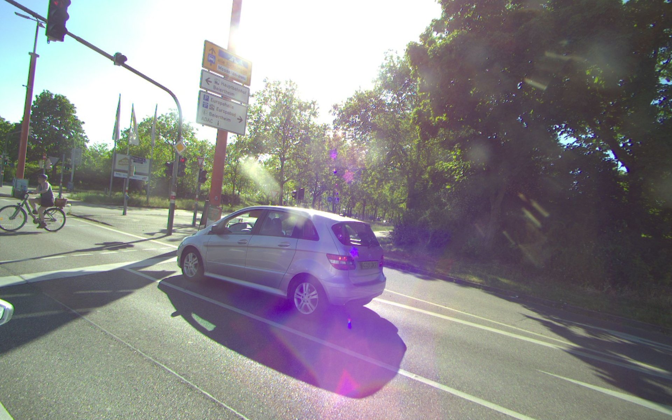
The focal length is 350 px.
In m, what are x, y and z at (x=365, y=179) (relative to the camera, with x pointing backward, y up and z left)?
(-30.56, 3.45, -2.45)

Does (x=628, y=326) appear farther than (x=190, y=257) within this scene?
Yes

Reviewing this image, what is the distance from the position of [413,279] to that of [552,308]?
377 centimetres

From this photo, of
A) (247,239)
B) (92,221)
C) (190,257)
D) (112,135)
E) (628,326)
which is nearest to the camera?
(247,239)

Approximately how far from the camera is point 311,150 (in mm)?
33258

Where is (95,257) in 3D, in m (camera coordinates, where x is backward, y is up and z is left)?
(-7.64, -0.82, 5.35)

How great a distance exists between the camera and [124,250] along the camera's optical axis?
9.17 m

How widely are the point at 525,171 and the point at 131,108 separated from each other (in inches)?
1514

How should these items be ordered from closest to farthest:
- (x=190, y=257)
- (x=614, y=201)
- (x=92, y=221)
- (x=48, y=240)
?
1. (x=190, y=257)
2. (x=48, y=240)
3. (x=614, y=201)
4. (x=92, y=221)

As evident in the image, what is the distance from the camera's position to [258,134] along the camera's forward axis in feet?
112

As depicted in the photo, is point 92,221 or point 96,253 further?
point 92,221

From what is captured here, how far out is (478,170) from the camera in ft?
42.4

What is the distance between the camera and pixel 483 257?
13800mm

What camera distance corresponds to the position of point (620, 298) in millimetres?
10138

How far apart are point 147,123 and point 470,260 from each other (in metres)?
38.4

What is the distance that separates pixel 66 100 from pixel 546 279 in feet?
236

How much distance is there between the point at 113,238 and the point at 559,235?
605 inches

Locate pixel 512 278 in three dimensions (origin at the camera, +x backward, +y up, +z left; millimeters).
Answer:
(-11918, -1951, -6035)

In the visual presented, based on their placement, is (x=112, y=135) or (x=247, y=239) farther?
(x=112, y=135)

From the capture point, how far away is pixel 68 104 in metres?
54.9

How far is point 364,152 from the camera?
33.7 metres

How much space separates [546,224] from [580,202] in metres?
1.58

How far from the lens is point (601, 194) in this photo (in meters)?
14.0
